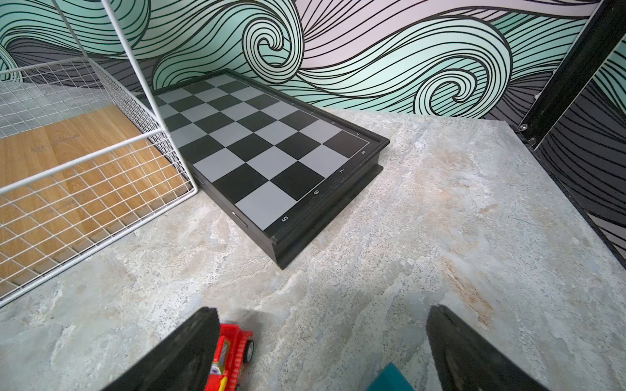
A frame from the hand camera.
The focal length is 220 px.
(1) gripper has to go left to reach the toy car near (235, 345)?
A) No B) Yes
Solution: B
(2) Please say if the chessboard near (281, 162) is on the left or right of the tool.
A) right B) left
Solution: B
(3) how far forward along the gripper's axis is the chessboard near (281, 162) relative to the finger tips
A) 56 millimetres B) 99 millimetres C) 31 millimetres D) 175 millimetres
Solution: D
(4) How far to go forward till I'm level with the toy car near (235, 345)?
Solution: 27 millimetres
